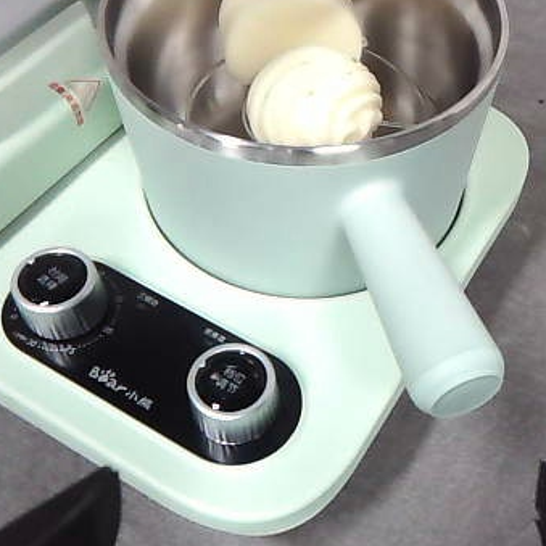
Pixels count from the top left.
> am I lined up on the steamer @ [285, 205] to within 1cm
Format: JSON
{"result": false}
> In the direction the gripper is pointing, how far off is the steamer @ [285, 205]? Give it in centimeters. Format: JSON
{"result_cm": 15.4}
